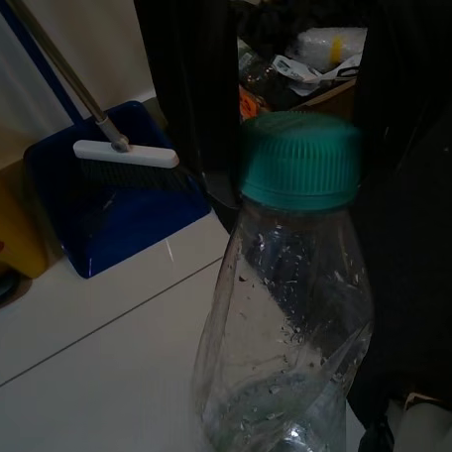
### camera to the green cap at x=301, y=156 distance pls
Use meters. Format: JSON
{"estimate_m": 0.080}

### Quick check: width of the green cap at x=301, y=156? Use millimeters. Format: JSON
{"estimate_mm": 25}

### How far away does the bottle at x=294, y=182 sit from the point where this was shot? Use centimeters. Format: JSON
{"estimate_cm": 8.3}

